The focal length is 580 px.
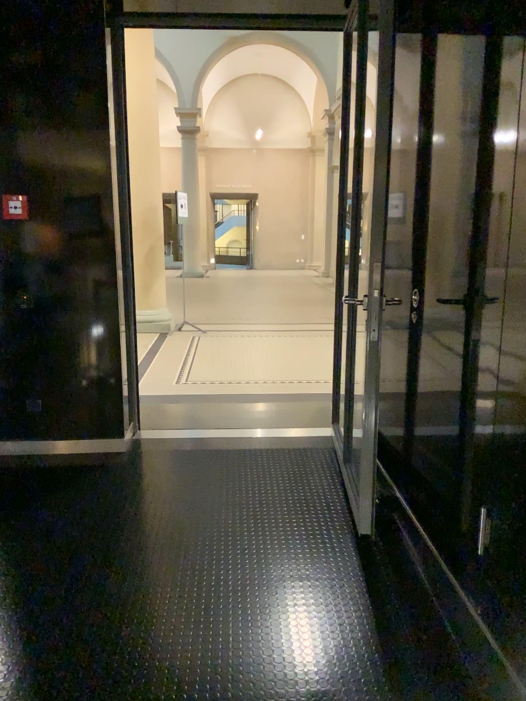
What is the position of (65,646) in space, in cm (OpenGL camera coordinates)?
(-69, -107, -205)

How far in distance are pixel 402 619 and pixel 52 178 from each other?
9.24 feet

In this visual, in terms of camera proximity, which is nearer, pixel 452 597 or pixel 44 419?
pixel 452 597

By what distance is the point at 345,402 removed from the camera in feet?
10.5

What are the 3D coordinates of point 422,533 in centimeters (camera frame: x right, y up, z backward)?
(68, -81, -246)

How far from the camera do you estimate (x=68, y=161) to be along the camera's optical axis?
3.26 metres

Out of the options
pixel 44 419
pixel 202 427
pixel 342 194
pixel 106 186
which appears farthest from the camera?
pixel 202 427

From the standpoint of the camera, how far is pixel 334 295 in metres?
3.10

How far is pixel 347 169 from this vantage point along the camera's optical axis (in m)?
2.92

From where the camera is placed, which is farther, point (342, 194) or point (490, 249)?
point (342, 194)

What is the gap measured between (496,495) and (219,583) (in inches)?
46.6

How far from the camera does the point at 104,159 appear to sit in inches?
128

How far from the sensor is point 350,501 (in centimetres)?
280

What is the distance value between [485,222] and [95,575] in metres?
2.15

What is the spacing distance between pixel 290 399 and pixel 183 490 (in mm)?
1641

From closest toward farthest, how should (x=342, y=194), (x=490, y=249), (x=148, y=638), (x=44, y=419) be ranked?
1. (x=148, y=638)
2. (x=490, y=249)
3. (x=342, y=194)
4. (x=44, y=419)

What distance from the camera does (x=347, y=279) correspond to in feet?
9.94

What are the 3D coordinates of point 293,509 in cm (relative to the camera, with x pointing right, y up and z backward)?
(16, -85, -295)

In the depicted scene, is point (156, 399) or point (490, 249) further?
point (156, 399)

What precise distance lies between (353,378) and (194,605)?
4.65 ft

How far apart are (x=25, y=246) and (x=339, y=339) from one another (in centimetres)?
186

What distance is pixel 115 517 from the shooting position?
286 centimetres

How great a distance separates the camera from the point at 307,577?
241cm
